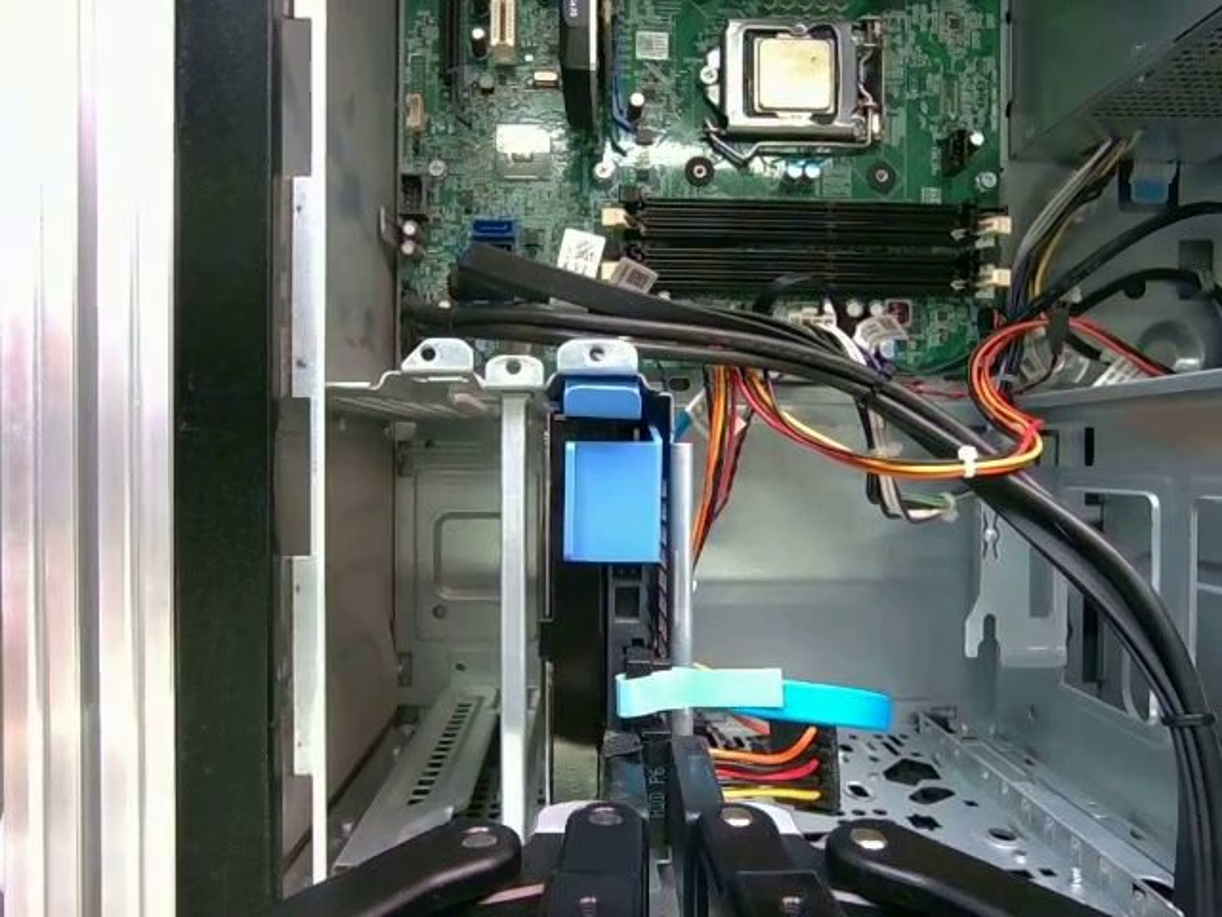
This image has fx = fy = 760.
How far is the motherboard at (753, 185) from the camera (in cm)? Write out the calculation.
Physical span ≈ 24.3 cm
Endpoints: (401, 185), (999, 185)
Span in the image = 999 − 401 = 598 px
Depth = focal length × physical span ÷ span in the image = 760 × 24.3 ÷ 598 = 30.9 cm
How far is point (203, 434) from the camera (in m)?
0.143
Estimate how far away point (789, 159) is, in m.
0.306
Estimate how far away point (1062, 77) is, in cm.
28.4
